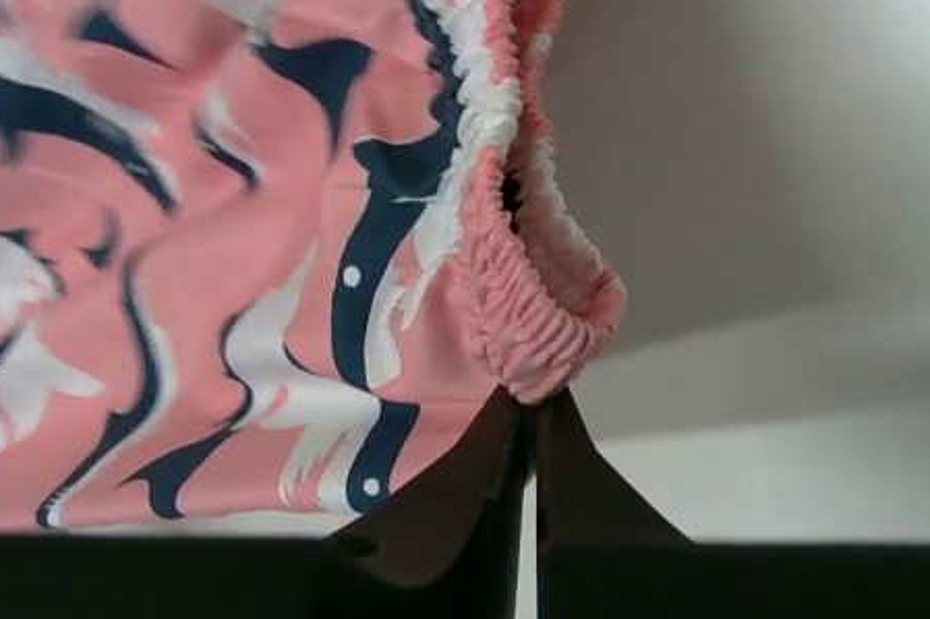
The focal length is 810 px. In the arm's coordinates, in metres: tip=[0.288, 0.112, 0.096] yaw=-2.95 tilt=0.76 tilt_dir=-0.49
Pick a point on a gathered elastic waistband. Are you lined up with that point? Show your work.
Gathered elastic waistband: at (549, 313)
Spot straight below the gripper: (748, 253)
Gap right in the picture ≈ 0.011 m, ignoring height (the point only appears left of the landing spot because of the viewpoint)
Gap up in the picture ≈ 0.023 m, ignoring height (the point only appears below the landing spot because of the viewpoint)
Picture right, in the arm's axes = (cos(yaw), sin(yaw)) = (cos(-2.95), sin(-2.95)) = (-0.982, -0.190)
Picture up, in the arm's axes = (-sin(yaw), cos(yaw)) = (0.190, -0.982)
Move = gap right × picture right + gap up × picture up = 0.011 × (-0.982, -0.190) + 0.023 × (0.190, -0.982) = (-0.006, -0.025) m
Target = tip + move = (0.288, 0.112) + (-0.006, -0.025) = (0.282, 0.087) m
Distance to move = √((-0.006)² + (-0.025)²) = 0.026 m
Lined up (within 0.02 m)? 0.026 ≥ 0.02, so no
